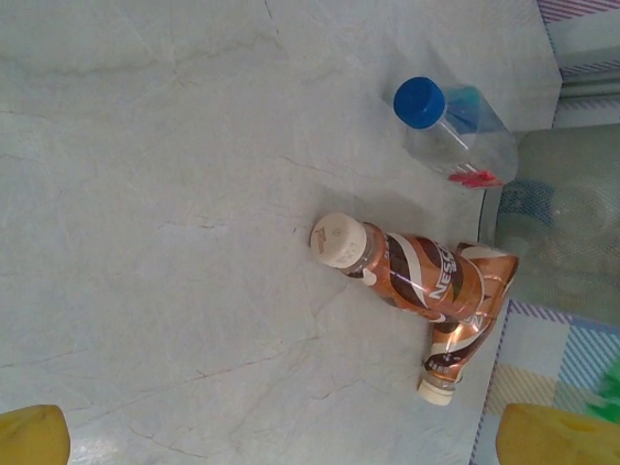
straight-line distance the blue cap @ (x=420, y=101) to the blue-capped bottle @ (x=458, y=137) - 4.5 centimetres
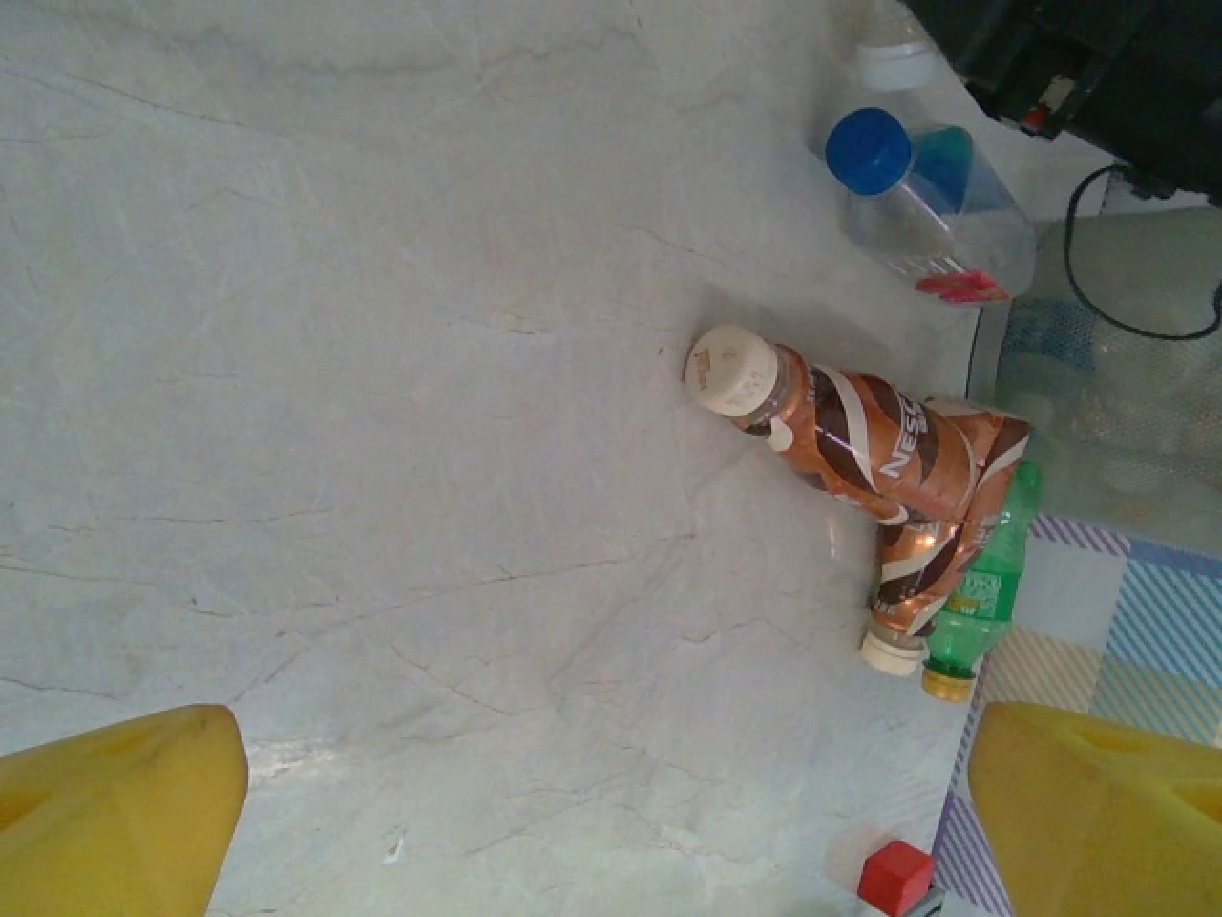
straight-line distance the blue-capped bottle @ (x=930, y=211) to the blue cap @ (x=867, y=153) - 4.4 centimetres
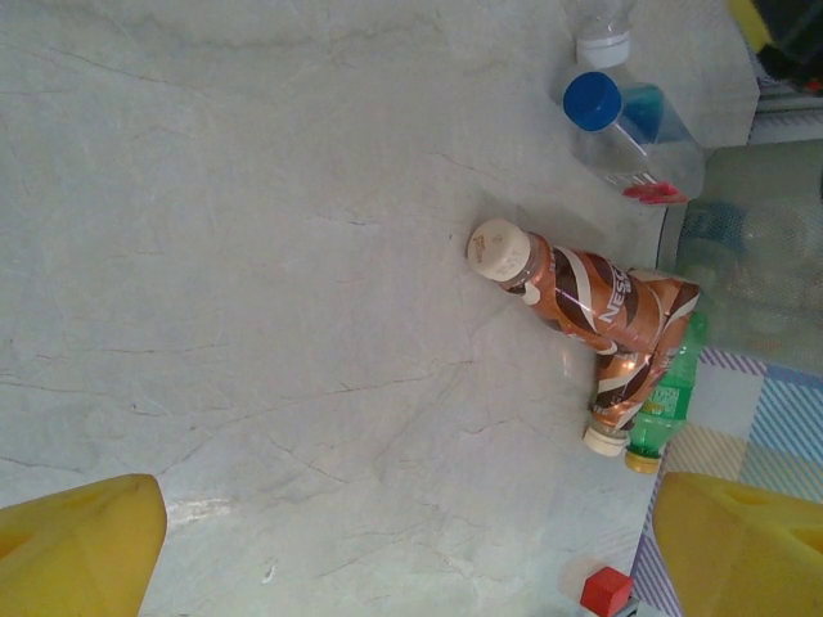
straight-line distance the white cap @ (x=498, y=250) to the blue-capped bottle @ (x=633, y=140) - 12.9 centimetres
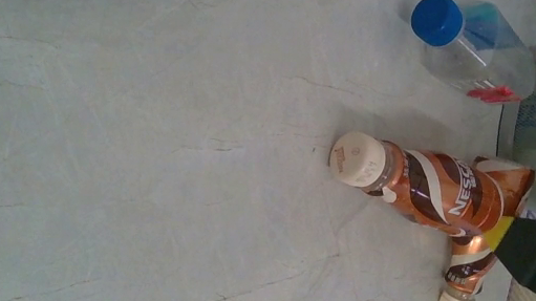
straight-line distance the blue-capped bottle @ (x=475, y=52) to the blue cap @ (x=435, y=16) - 4.5 centimetres
